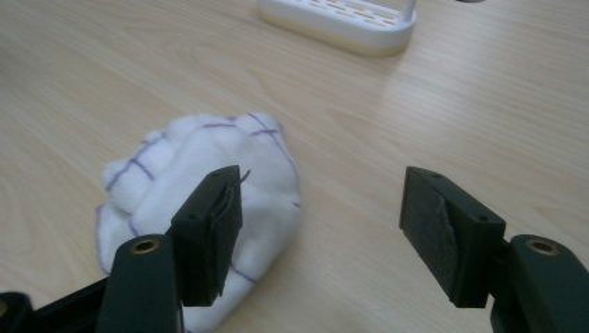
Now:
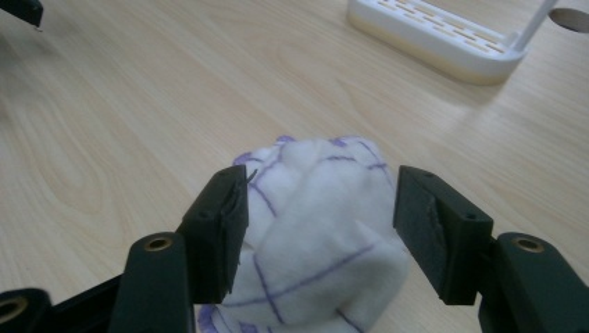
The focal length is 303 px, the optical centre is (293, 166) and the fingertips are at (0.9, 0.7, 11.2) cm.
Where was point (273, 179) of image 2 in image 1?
[155, 153]
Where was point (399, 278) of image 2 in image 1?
[281, 224]
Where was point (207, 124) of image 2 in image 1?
[121, 126]
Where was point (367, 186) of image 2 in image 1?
[248, 148]
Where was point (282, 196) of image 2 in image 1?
[161, 165]
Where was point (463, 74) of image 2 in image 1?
[365, 49]
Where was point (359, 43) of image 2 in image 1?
[270, 35]
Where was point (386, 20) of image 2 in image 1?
[293, 10]
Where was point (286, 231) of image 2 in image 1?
[160, 192]
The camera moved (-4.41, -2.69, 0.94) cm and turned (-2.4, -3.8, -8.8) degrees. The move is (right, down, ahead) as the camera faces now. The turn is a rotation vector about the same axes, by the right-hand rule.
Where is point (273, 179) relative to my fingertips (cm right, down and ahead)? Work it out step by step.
Same point in image 1: (155, 153)
Lens distortion: small
Corrected for the turn = (155, 153) rotated by (2.4, 3.8, 8.8) degrees = (182, 122)
Shift in x = 182 - 273 = -91 px
Pixels from centre = 182 - 293 = -111 px
Depth = (focal length * move right - pixels from centre * move ahead) / shift = (303 * (-4.41) - (-111) * 0.94) / (-91) = (-1336.23 - (-104.34)) / (-91) = -1231.89 / (-91) = 13.5 cm
Right of the camera = (x - centre x) * depth / focal length = (273 - 293) * 13.5 / 303 = -0.9 cm
Down from the camera = (y - centre y) * depth / focal length = (179 - 166) * 13.5 / 303 = 0.6 cm
From the fingertips = (right, down, depth) - fingertips = (-0.9, 0.6, 13.5) - (0.9, 0.7, 11.2) = (-1.8, -0.1, 2.3) cm
Between the fingers? no
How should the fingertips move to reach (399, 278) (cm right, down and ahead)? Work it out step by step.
Same point in image 1: (281, 224)
Lens distortion: small
Corrected for the turn = (281, 224) rotated by (2.4, 3.8, 8.8) degrees = (293, 210)
Shift in x = 293 - 399 = -106 px
Pixels from centre = 293 - 293 = 0 px
Depth = (focal length * move right - pixels from centre * move ahead) / shift = (303 * (-4.41) - 0 * 0.94) / (-106) = (-1336.23 - 0) / (-106) = -1336.23 / (-106) = 12.6 cm
Right of the camera = (x - centre x) * depth / focal length = (399 - 293) * 12.6 / 303 = 4.4 cm
Down from the camera = (y - centre y) * depth / focal length = (278 - 166) * 12.6 / 303 = 4.7 cm
From the fingertips = (right, down, depth) - fingertips = (4.4, 4.7, 12.6) - (0.9, 0.7, 11.2) = (3.5, 4.0, 1.4) cm
Between the fingers? no
